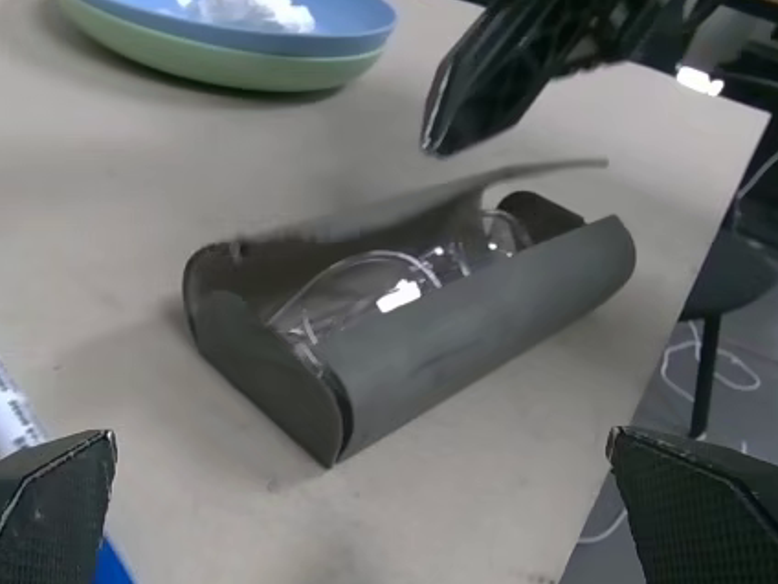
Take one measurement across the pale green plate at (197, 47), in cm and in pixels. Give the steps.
Physical size ≈ 12.1 cm
Edge pixels: (74, 23), (355, 78)
Apparent size = √((355 − 74)² + (78 − 23)²) = 286 px
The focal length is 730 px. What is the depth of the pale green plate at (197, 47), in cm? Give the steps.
Distance from the camera = focal length × physical size ÷ apparent size = 730 × 12.1 ÷ 286 = 30.9 cm
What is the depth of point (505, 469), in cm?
16.1
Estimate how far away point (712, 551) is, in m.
0.076
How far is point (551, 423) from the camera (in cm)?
17.7
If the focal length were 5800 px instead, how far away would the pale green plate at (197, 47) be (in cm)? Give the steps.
Distance from the camera = focal length × physical size ÷ apparent size = 5800 × 12.1 ÷ 286 = 245.4 cm
